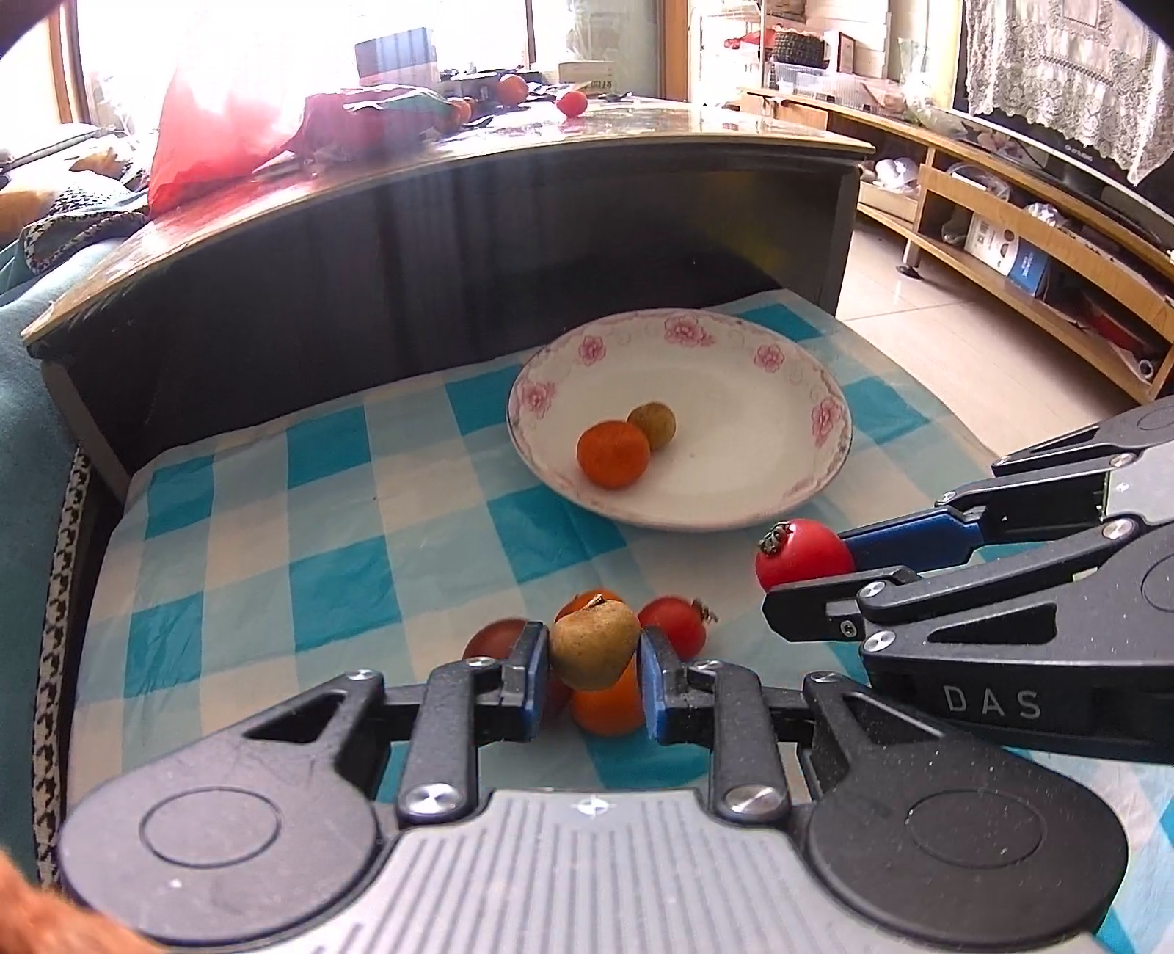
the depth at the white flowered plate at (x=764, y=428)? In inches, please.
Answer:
Its depth is about 11.7 inches.
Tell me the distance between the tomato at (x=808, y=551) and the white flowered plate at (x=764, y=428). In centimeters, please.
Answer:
~15.6 centimeters
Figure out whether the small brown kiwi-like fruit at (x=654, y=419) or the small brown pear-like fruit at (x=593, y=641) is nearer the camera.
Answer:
The small brown pear-like fruit sits closer.
